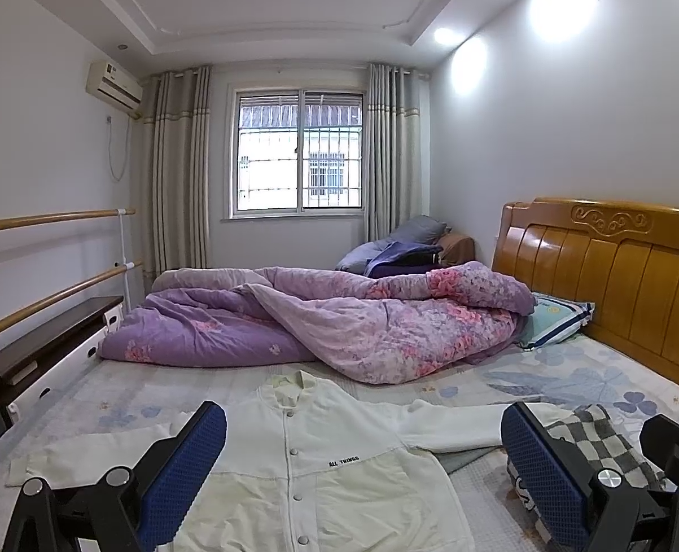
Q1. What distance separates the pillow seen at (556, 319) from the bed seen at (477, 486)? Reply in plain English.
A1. The pillow seen at (556, 319) and the bed seen at (477, 486) are 37.7 in apart.

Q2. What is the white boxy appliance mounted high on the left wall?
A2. an air conditioner

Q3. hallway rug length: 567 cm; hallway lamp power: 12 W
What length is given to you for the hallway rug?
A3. 567 cm

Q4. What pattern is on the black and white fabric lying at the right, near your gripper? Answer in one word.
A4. checkered

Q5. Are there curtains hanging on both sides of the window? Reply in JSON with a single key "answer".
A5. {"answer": "yes"}

